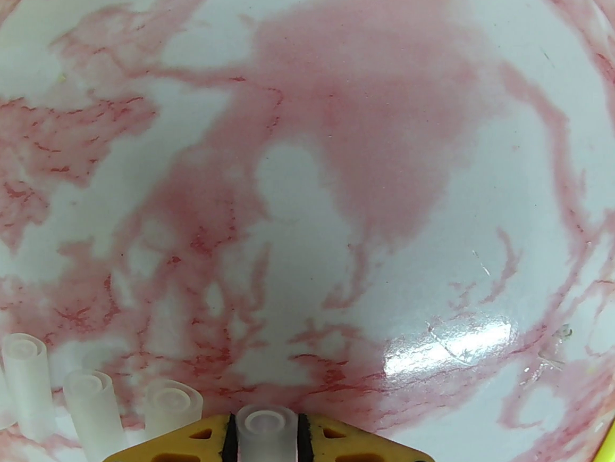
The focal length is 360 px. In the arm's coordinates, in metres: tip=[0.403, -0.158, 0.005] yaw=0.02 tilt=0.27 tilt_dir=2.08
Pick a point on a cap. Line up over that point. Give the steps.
Cap: at (266, 444)
Going straight down, the gripper lands at: (246, 416)
Error right in the image ≈ 0.006 m
Error up in the image ≈ -0.003 m
Image right, in the arm's axes = (cos(yaw), sin(yaw)) = (cos(0.02), sin(0.02)) = (1.000, 0.020)
Image up, in the arm's axes = (-sin(yaw), cos(yaw)) = (-0.020, 1.000)
Move = error right × image right + error up × image up = 0.006 × (1.000, 0.020) + (-0.003) × (-0.020, 1.000) = (0.006, -0.003) m
Target = tip + move = (0.403, -0.158) + (0.006, -0.003) = (0.409, -0.161) m
Distance to move = √(0.006² + (-0.003)²) = 0.007 m
Lined up to begin with (within 0.02 m)? 0.007 < 0.02, so yes
